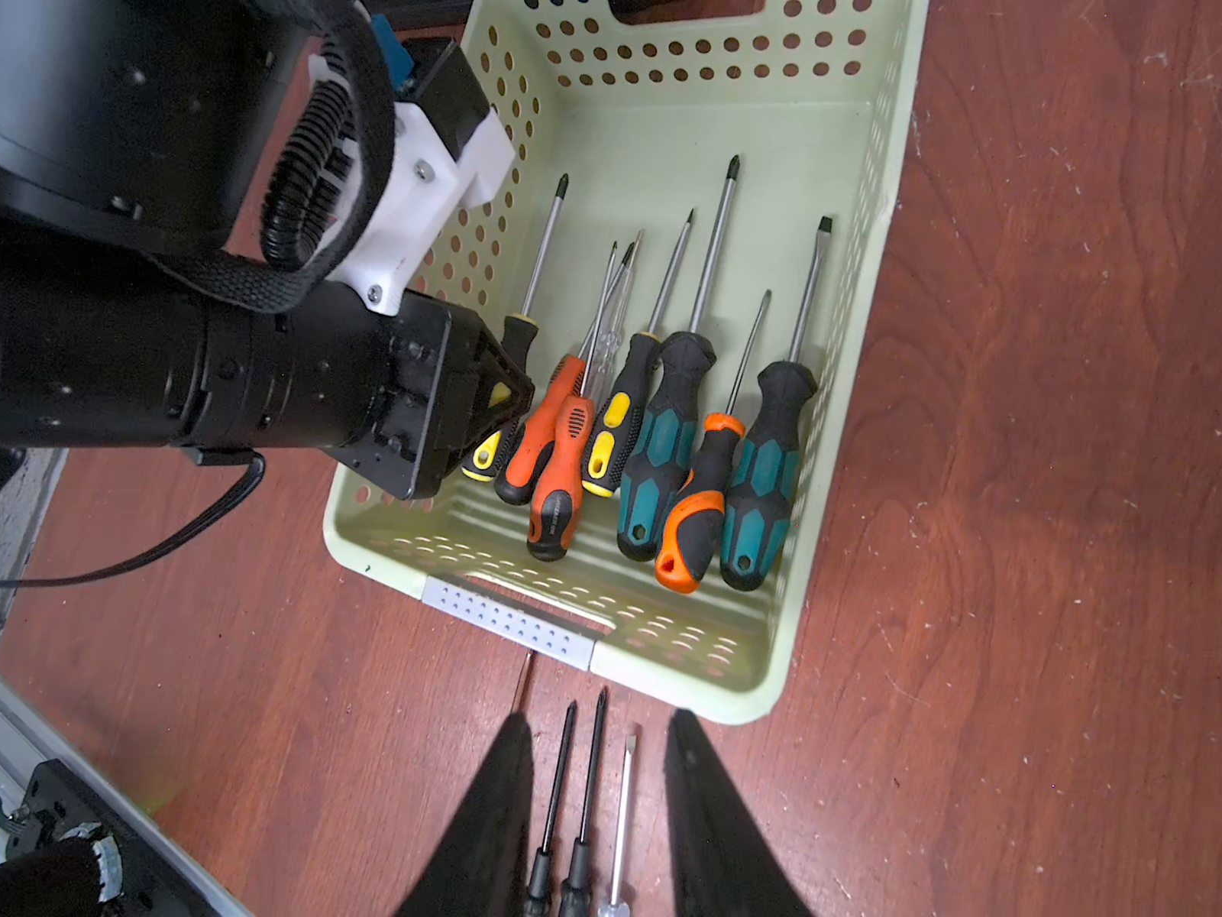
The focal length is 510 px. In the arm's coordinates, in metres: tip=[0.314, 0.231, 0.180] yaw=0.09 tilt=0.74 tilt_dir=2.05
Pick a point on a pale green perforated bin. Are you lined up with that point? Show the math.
Pale green perforated bin: pixel (630, 106)
Where the gripper would land if lowered vertically: (703, 659)
Offset right in the image: about -0.047 m
Offset up in the image: about 0.291 m
Image right, in the arm's axes = (cos(yaw), sin(yaw)) = (cos(0.09), sin(0.09)) = (0.996, 0.090)
Image up, in the arm's axes = (-sin(yaw), cos(yaw)) = (-0.090, 0.996)
Move = offset right * image right + offset up * image up = -0.047 * (0.996, 0.090) + 0.291 * (-0.090, 0.996) = (-0.073, 0.286) m
New position = tip + move = (0.314, 0.231) + (-0.073, 0.286) = (0.241, 0.517) m
Length of the move = sqrt((-0.073)^2 + 0.286^2) = 0.295 m
Lined up (within 0.02 m)? 0.295 >= 0.02, so no
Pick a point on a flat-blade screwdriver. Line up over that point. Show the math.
Flat-blade screwdriver: pixel (762, 485)
Where the gripper would land if lowered vertically: (703, 659)
Offset right in the image: about 0.022 m
Offset up in the image: about 0.064 m
Image right, in the arm's axes = (cos(yaw), sin(yaw)) = (cos(0.09), sin(0.09)) = (0.996, 0.090)
Image up, in the arm's axes = (-sin(yaw), cos(yaw)) = (-0.090, 0.996)
Move = offset right * image right + offset up * image up = 0.022 * (0.996, 0.090) + 0.064 * (-0.090, 0.996) = (0.016, 0.066) m
New position = tip + move = (0.314, 0.231) + (0.016, 0.066) = (0.330, 0.297) m
Length of the move = sqrt(0.016^2 + 0.066^2) = 0.068 m
Already lined up (within 0.02 m)? 0.068 >= 0.02, so no
